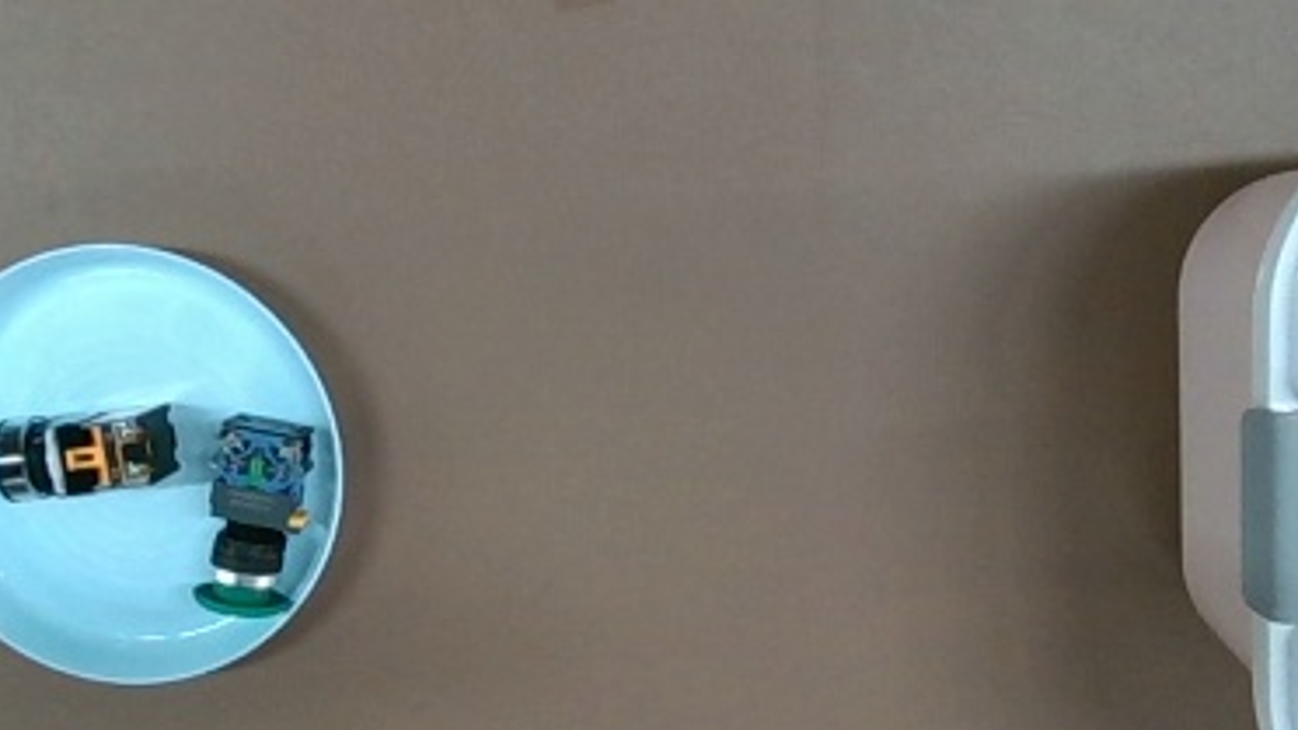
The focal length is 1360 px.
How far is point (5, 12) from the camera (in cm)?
54.6
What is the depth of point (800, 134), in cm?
53.8
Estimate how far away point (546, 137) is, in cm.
54.3
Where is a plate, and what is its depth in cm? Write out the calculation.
Position in the image: (1, 595)
Endpoints: (122, 246), (122, 682)
Apparent size = 682 - 246 = 436 px
Physical size ~ 18.5 cm
Distance from the camera = focal length * physical size / apparent size = 1360 * 18.5 / 436 = 57.7 cm
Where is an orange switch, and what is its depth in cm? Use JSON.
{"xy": [85, 455], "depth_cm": 53.9}
